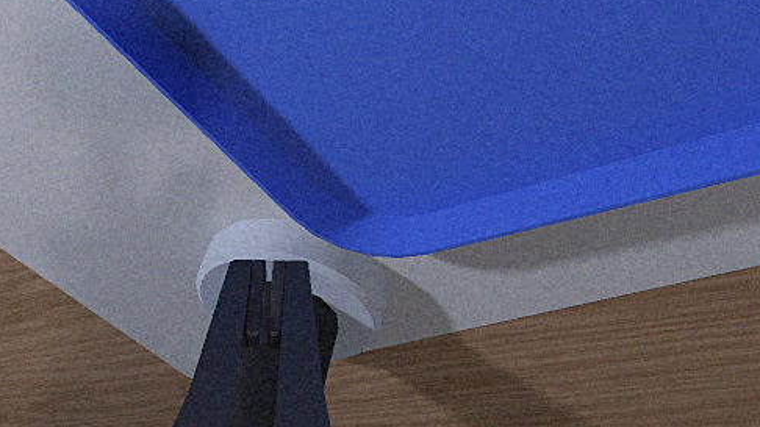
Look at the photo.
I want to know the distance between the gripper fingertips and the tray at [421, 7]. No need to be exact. Roughly 14 cm.
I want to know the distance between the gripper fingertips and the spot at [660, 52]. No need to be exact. Roughly 17 cm.
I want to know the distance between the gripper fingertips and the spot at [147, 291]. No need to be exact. Roughly 32 cm.
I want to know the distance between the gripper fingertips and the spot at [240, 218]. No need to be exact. Roughly 23 cm.
